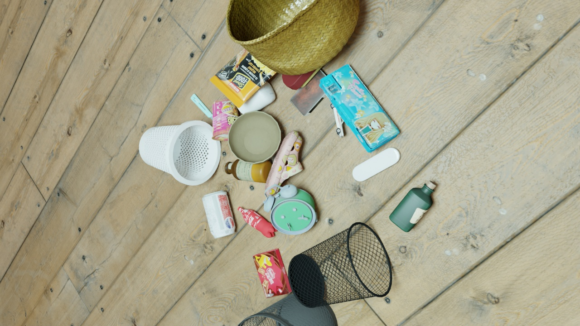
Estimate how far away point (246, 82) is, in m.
1.147
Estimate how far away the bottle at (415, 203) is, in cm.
100.4
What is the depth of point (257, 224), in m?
1.225
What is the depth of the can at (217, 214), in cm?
128.9
